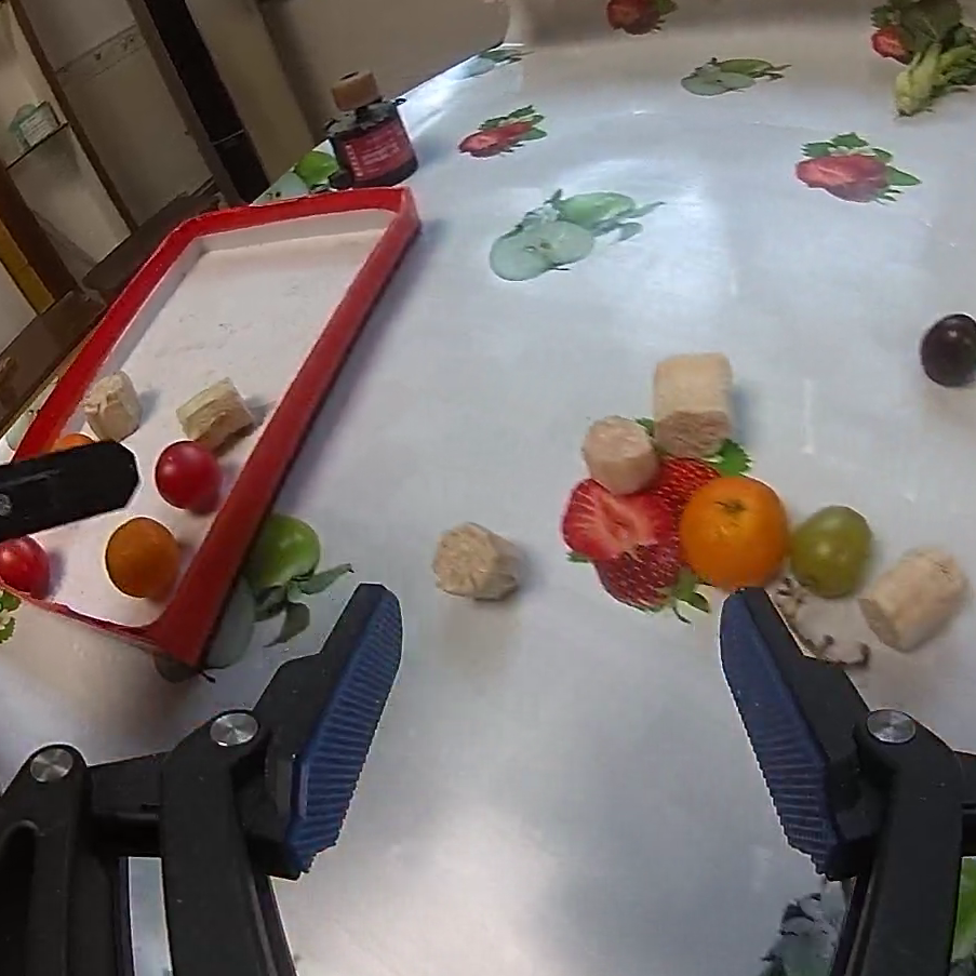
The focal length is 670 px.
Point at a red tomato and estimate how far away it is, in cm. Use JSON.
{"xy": [188, 475], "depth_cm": 26.3}
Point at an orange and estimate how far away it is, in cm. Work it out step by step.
Pixel: (734, 533)
Endpoints: (679, 533), (788, 533)
Size in pixels = 788 - 679 = 109 px
Physical size ≈ 3.3 cm
Distance = focal length × physical size / size in pixels = 670 × 3.3 / 109 = 20.3 cm
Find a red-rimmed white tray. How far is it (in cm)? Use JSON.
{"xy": [259, 294], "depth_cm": 38.5}
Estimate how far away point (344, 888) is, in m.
0.160
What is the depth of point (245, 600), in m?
0.242
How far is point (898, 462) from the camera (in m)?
0.217
